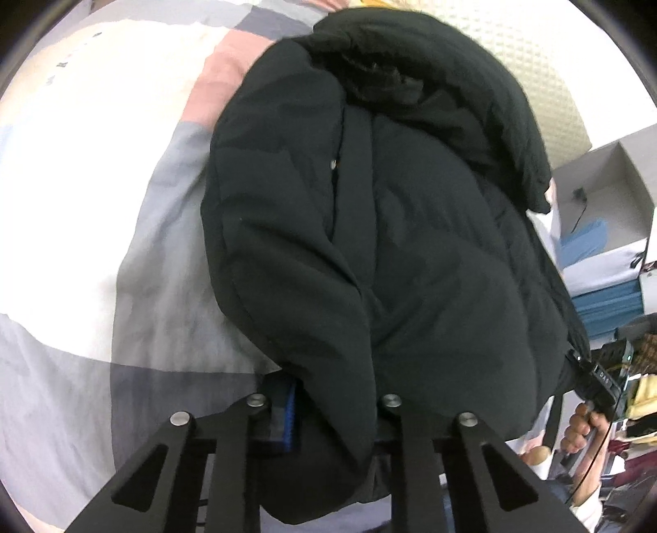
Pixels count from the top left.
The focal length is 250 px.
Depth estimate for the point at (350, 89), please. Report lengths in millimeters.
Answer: 182 millimeters
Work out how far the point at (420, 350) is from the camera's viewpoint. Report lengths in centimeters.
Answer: 12.3 centimeters
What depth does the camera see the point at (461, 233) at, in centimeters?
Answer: 17.2 centimeters
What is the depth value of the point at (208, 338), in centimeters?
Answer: 12.3 centimeters
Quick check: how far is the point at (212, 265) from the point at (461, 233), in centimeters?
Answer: 17.3 centimeters
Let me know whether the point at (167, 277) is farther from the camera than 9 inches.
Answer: No
